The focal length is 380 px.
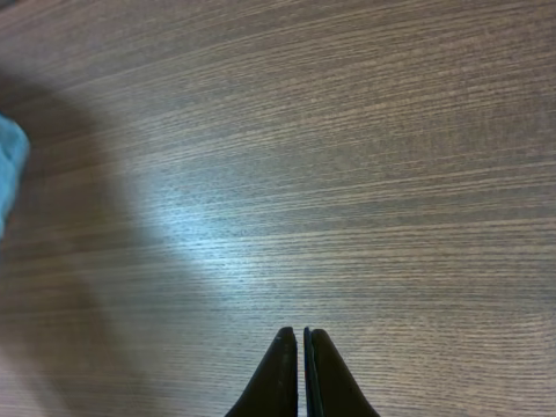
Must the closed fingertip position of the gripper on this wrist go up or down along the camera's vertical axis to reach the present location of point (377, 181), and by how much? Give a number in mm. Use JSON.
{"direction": "up", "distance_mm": 50}

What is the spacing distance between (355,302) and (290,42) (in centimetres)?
16.3

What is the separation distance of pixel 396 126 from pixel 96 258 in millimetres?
228

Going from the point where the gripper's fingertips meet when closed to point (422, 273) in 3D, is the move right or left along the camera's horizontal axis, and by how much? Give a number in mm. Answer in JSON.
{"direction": "right", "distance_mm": 68}

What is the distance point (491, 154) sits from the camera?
0.183 m

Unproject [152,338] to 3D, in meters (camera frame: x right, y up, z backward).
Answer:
(-0.083, -0.087, -0.258)

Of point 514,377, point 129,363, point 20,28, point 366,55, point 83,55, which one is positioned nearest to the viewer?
point 514,377

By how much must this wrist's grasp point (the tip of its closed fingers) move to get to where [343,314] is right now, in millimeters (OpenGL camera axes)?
(29, -25, -112)

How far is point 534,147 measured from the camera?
17.5 cm

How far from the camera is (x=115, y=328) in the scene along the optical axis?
0.271m

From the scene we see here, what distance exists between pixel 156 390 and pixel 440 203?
214mm

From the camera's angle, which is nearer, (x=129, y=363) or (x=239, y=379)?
(x=239, y=379)

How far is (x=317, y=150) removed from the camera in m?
0.221

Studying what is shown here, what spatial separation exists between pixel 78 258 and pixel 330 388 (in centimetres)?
27.8

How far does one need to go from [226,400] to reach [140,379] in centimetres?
6.6

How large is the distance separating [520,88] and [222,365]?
0.751ft

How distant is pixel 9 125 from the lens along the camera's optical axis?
33.5 cm

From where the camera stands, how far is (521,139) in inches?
7.01

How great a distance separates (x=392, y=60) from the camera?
20.8 centimetres

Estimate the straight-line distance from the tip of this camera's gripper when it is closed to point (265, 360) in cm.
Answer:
2.3

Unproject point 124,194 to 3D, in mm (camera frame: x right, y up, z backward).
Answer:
(-109, 10, -278)

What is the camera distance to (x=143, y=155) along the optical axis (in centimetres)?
27.5

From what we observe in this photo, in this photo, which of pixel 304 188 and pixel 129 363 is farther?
pixel 129 363

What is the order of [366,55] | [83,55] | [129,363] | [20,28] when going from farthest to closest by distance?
[20,28]
[83,55]
[129,363]
[366,55]

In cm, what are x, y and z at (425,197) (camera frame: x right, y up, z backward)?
(7.9, 0.6, -19.5)

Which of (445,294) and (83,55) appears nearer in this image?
(445,294)

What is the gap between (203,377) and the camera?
0.240m
